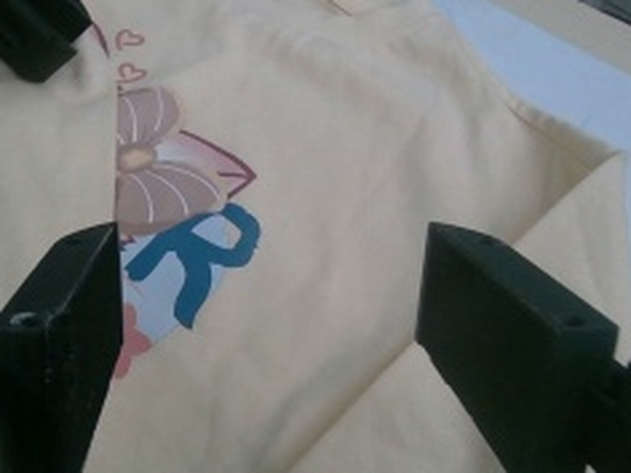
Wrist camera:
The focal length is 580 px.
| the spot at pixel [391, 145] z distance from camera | 24.8 centimetres |
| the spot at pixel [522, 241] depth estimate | 20.6 centimetres |
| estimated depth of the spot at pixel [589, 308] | 8.0 centimetres |
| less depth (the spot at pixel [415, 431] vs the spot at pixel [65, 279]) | The spot at pixel [65, 279] |
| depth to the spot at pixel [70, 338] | 7.3 centimetres |
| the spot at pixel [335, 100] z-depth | 25.7 centimetres |
